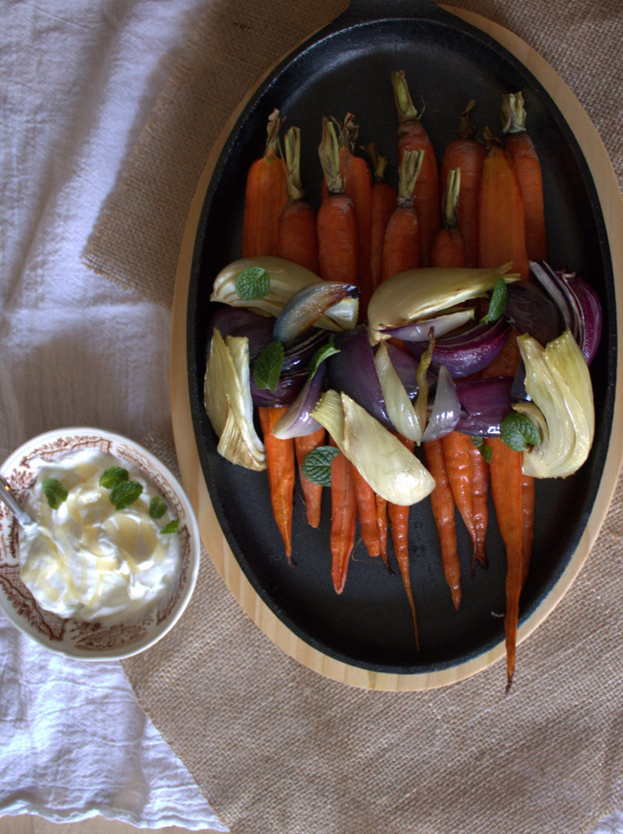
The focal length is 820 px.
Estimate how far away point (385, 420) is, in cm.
32.7
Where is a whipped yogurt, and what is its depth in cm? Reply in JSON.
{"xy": [96, 543], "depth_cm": 36.4}
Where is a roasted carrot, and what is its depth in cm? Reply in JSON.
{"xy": [508, 532], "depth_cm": 34.1}
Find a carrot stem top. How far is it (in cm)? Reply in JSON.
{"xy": [330, 156], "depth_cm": 34.8}
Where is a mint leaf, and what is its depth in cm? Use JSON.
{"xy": [269, 365], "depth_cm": 32.3}
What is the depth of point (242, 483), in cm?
37.3
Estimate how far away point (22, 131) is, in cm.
40.3
